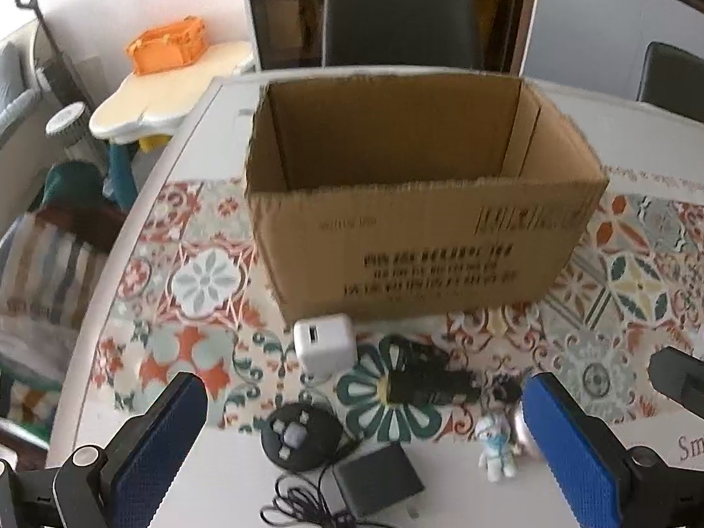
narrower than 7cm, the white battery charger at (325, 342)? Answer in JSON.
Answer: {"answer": true}
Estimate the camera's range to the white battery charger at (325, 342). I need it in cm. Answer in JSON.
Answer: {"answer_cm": 27.4}
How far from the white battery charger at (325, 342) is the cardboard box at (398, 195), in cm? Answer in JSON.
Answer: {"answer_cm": 12.3}
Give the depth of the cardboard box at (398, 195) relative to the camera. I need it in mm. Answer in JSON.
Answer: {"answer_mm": 210}
